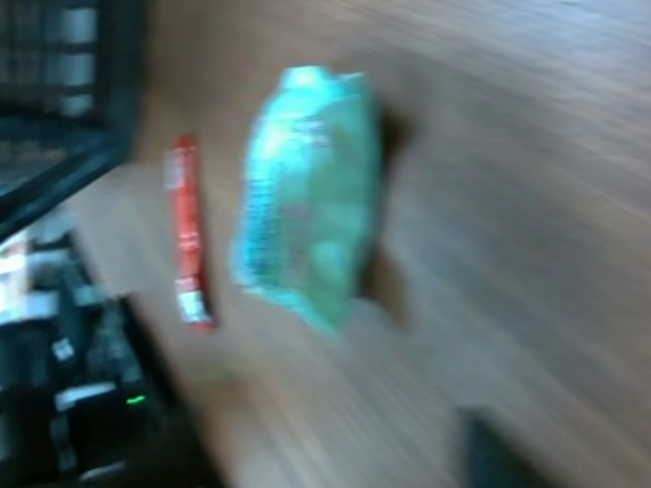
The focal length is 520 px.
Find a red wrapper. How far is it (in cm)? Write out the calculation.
Position in the image: (183, 192)
Endpoints: (178, 140), (196, 328)
Size in pixels = sqrt((196 - 178)**2 + (328 - 140)**2) = 189 px
Actual size ~ 14.8 cm
Distance from the camera = focal length * actual size / size in pixels = 520 * 14.8 / 189 = 40.7 cm
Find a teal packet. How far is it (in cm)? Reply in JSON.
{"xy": [299, 248], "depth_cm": 23.7}
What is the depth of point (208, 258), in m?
0.39
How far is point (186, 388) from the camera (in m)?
0.46
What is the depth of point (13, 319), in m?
2.33
